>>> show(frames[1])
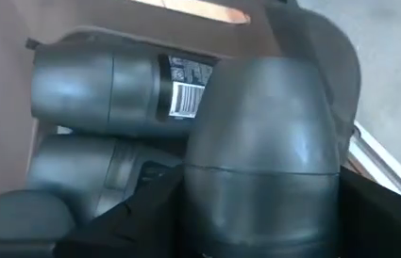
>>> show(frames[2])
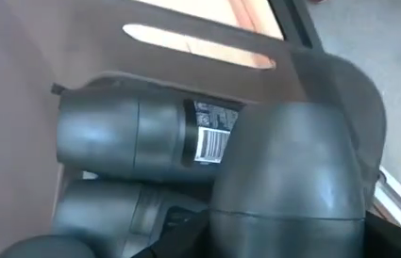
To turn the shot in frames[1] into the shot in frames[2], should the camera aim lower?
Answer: no
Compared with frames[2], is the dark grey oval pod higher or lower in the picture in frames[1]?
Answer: higher
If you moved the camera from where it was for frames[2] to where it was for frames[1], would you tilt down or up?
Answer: down
